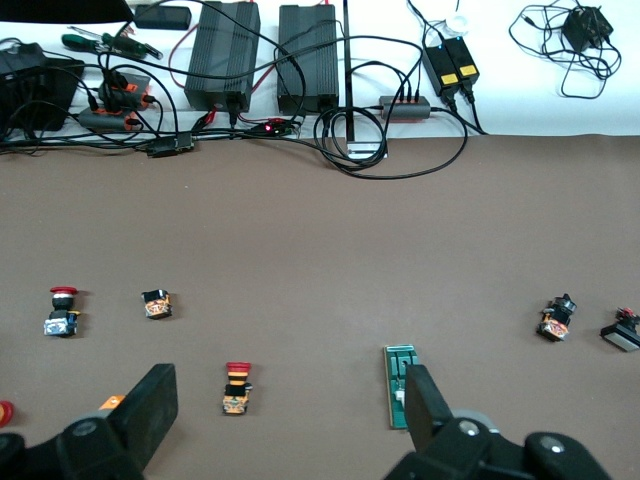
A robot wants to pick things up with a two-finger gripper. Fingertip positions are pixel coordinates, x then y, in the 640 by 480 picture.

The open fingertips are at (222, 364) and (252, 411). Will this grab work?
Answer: Yes

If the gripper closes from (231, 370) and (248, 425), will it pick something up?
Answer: No

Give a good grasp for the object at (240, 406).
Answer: [[221, 386], [258, 388]]

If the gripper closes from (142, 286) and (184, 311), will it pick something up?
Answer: Yes

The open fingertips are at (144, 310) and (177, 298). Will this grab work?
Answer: Yes

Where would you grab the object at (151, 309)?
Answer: [[139, 312], [182, 296]]

